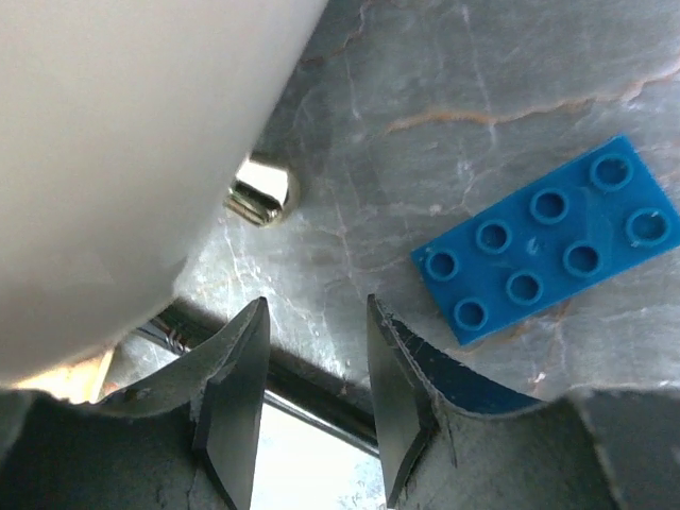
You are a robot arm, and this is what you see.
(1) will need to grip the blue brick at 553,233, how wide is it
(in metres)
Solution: 0.032 metres
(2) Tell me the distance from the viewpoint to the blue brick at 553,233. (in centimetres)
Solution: 12.2 centimetres
